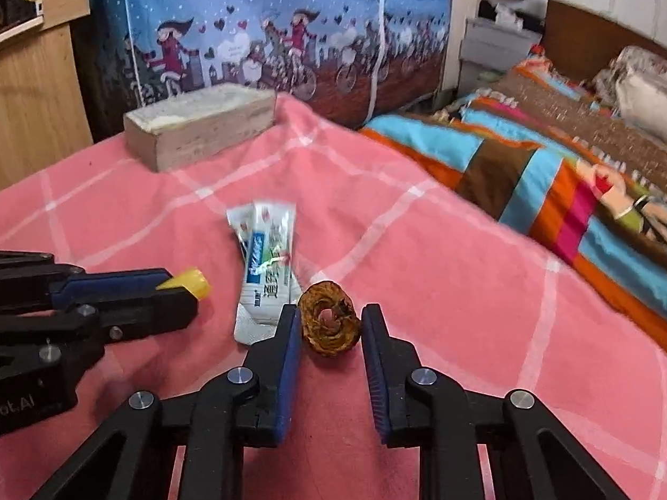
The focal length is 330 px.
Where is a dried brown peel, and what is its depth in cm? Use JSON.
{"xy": [330, 324], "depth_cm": 12.4}
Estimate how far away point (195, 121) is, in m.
0.230
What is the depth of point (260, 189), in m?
0.207
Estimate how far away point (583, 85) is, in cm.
133.4
